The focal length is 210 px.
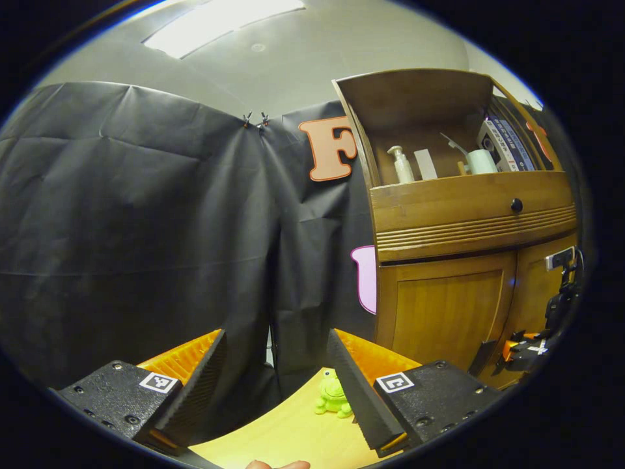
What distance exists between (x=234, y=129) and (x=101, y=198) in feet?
2.135

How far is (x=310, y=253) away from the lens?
30.47 inches

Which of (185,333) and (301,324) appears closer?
(185,333)

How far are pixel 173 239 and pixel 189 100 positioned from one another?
590 mm

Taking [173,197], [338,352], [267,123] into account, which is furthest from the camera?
[267,123]

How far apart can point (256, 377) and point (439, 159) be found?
1158 millimetres

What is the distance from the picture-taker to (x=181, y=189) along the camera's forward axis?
0.489m

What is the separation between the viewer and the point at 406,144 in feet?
2.217

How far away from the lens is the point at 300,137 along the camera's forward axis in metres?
0.848

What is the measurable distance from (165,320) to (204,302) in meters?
0.123

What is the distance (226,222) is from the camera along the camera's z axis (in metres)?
0.597

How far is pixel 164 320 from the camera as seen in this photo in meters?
0.369

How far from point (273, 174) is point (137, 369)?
0.878 meters

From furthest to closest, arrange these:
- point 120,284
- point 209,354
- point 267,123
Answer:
point 267,123 → point 120,284 → point 209,354

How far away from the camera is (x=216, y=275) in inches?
20.37

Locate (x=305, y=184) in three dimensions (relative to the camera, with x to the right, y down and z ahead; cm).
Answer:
(-2.4, -23.2, 83.6)

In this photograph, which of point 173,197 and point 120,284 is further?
point 173,197

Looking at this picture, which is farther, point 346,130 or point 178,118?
point 346,130

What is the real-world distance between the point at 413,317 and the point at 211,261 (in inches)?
20.14

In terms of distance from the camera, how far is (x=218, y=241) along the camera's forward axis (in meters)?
0.553

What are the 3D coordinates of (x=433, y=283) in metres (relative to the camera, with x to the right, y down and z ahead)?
(0.214, 0.092, 0.310)

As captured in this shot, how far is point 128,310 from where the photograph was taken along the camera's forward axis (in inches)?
11.68

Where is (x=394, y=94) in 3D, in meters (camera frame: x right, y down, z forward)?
(0.293, -0.509, 0.499)
